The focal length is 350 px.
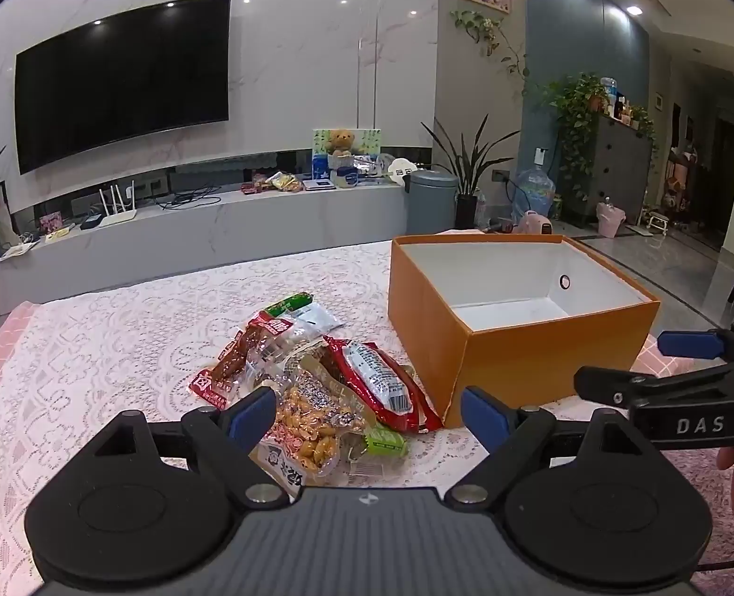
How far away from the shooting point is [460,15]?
160.2cm

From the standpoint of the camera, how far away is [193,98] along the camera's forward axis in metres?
1.32

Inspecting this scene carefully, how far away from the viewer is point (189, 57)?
1.20 meters

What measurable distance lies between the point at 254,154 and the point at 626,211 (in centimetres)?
303.7

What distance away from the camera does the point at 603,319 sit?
281 millimetres

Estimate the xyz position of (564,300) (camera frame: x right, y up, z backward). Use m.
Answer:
(0.312, -0.001, -0.492)

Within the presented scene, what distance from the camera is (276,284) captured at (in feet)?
1.91

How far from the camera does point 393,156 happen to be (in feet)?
6.35

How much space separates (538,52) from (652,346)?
8.118 ft

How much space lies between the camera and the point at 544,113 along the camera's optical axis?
82.23 inches

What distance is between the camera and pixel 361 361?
299 millimetres

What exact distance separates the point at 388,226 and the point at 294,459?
1683 mm

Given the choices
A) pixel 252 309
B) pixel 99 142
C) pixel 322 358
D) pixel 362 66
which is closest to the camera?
pixel 322 358

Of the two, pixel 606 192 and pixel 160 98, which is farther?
pixel 606 192

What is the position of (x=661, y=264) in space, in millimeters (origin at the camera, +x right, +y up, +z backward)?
(2099, 258, -1840)

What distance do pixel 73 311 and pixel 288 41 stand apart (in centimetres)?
162.3

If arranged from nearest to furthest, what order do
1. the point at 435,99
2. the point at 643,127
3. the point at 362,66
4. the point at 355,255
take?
the point at 355,255, the point at 362,66, the point at 435,99, the point at 643,127

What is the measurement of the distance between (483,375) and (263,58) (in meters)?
1.81

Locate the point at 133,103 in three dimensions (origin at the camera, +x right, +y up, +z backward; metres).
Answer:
(-1.108, 0.937, -1.201)

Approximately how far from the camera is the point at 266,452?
264 millimetres

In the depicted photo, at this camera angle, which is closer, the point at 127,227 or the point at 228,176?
the point at 127,227

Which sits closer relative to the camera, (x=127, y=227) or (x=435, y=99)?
(x=127, y=227)

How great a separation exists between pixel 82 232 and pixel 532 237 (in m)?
1.82
